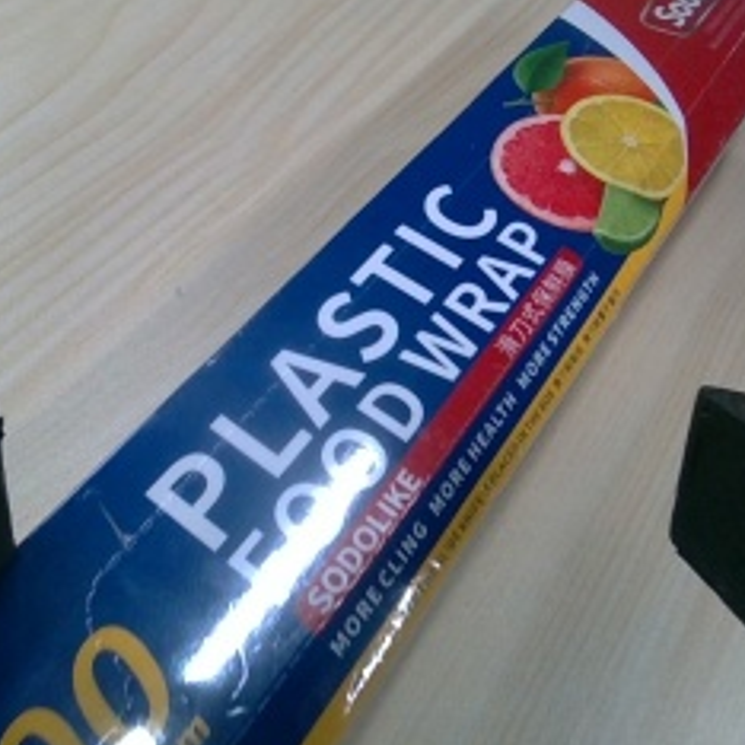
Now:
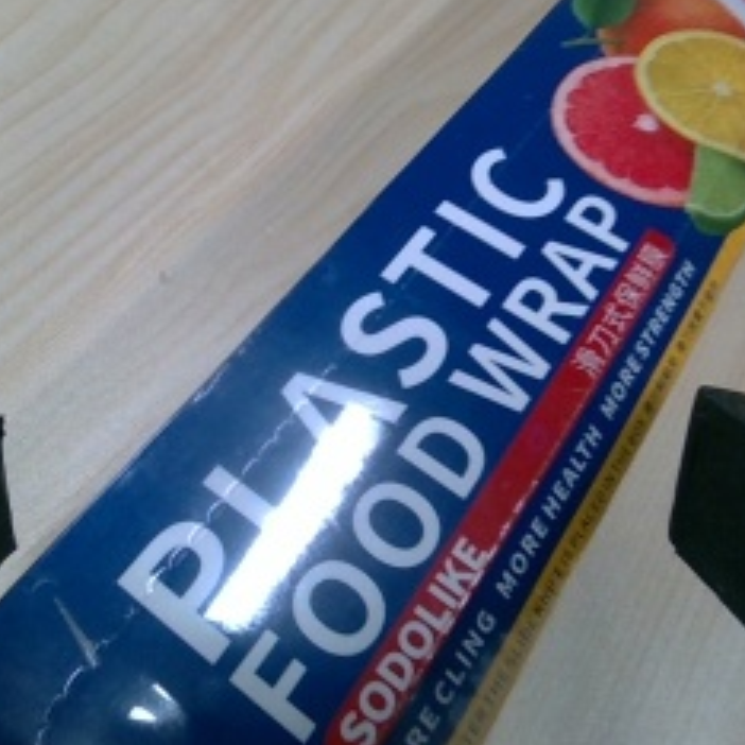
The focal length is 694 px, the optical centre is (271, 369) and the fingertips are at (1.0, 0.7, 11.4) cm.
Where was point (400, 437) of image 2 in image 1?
[359, 397]
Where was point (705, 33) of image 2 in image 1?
[619, 97]
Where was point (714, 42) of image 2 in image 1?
[626, 104]
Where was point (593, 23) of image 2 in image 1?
[529, 88]
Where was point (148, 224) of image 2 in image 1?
[166, 248]
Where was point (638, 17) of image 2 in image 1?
[566, 84]
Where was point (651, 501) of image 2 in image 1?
[587, 475]
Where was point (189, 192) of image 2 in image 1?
[202, 222]
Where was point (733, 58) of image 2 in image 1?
[641, 117]
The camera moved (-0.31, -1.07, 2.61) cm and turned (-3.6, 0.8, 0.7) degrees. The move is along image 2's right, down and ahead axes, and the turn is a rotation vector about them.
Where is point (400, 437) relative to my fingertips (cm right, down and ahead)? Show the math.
Match in image 1: (359, 397)
Lens distortion: small
With the camera's turn undone = (359, 397) rotated by (3.6, -0.8, -0.7) degrees = (349, 352)
Disparity in y = 352 - 437 = -85 px
Pixels from centre = 352 - 369 = -17 px
Depth = (focal length * move down - pixels from centre * move ahead) / disparity = (694 * (-1.07) - (-17) * 2.61) / (-85) = (-742.58 - (-44.37)) / (-85) = -698.21 / (-85) = 8.2 cm
Right of the camera = (x - centre x) * depth / focal length = (400 - 271) * 8.2 / 694 = 1.5 cm
Down from the camera = (y - centre y) * depth / focal length = (437 - 369) * 8.2 / 694 = 0.8 cm
From the fingertips = (right, down, depth) - fingertips = (1.5, 0.8, 8.2) - (1.0, 0.7, 11.4) = (0.5, 0.1, -3.2) cm
Would closing now pinch that exact spot? maybe
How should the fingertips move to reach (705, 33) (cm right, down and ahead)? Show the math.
Match in image 1: (619, 97)
Lens distortion: small
With the camera's turn undone = (619, 97) rotated by (3.6, -0.8, -0.7) degrees = (613, 43)
Disparity in x = 613 - 705 = -92 px
Pixels from centre = 613 - 271 = 342 px
Depth = (focal length * move right - pixels from centre * move ahead) / disparity = (694 * (-0.31) - 342 * 2.61) / (-92) = (-215.14 - 892.62) / (-92) = -1107.76 / (-92) = 12.0 cm
Right of the camera = (x - centre x) * depth / focal length = (705 - 271) * 12.0 / 694 = 7.5 cm
Down from the camera = (y - centre y) * depth / focal length = (33 - 369) * 12.0 / 694 = -5.8 cm
From the fingertips = (right, down, depth) - fingertips = (7.5, -5.8, 12.0) - (1.0, 0.7, 11.4) = (6.5, -6.5, 0.6) cm
Would closing now pinch that exact spot? no
